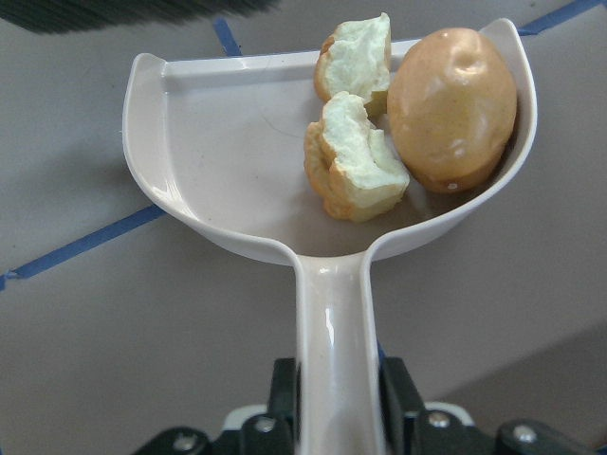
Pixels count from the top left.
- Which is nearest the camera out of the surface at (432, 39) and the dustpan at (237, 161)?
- It looks like the surface at (432, 39) is nearer.
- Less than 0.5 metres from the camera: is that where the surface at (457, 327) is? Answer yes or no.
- yes
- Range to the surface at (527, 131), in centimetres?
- About 20.7 centimetres from the camera.
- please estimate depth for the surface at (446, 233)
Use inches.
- The camera is 10.6 inches from the surface at (446, 233).
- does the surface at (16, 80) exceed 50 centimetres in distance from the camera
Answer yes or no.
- no
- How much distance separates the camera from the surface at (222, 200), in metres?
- The camera is 0.267 metres from the surface at (222, 200).
